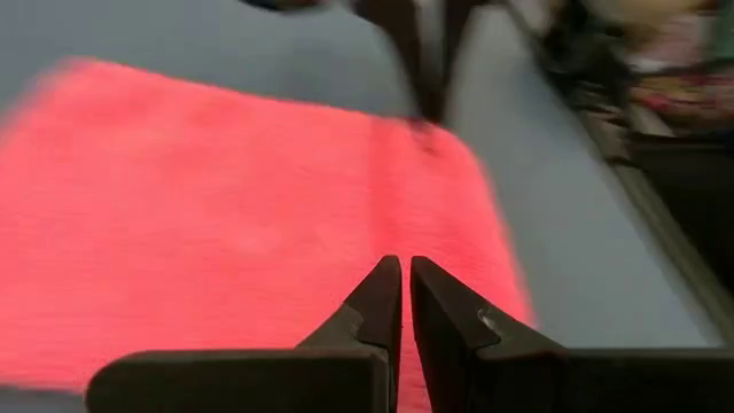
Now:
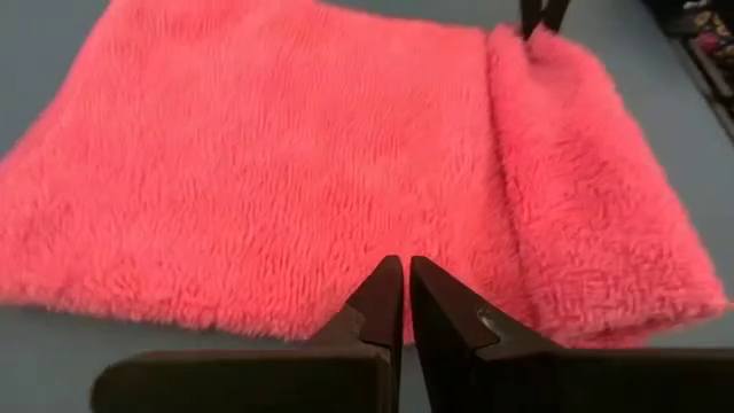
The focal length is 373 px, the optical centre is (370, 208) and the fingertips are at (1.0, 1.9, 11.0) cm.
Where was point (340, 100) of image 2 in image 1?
[249, 180]
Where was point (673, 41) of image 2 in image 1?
[579, 113]
